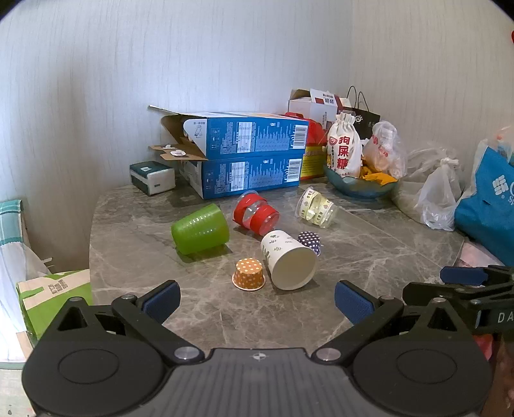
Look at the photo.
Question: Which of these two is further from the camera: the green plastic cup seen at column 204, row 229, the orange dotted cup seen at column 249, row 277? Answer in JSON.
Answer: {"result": "green plastic cup"}

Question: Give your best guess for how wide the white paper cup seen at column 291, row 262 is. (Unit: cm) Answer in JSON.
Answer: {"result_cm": 6.4}

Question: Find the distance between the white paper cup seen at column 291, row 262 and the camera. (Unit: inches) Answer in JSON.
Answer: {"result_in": 12.6}

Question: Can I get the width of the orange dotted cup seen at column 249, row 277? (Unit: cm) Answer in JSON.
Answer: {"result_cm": 4.3}

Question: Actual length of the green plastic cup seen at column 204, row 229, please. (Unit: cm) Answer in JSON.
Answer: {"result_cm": 9.1}

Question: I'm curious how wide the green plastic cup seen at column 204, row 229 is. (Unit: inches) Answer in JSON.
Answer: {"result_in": 2.5}

